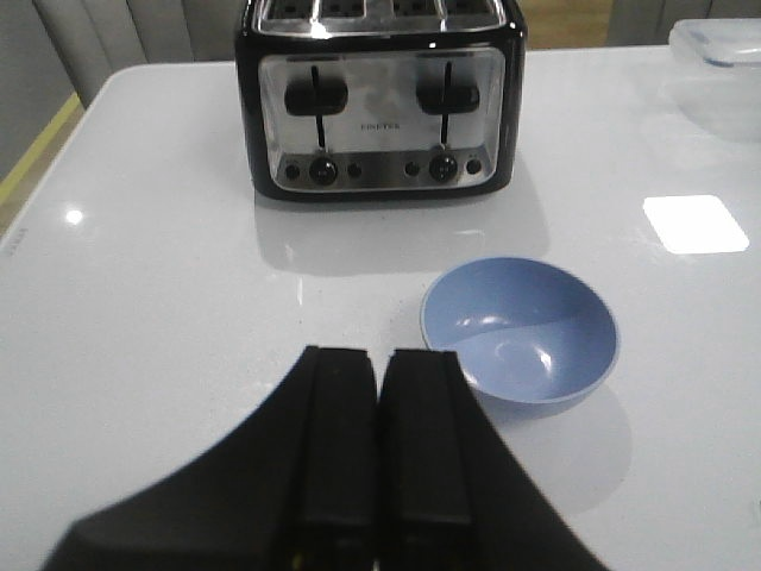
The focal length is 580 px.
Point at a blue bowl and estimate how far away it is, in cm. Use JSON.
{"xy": [532, 336], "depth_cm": 45.6}
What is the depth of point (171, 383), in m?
0.438
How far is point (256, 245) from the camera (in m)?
0.552
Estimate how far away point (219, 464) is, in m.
0.077
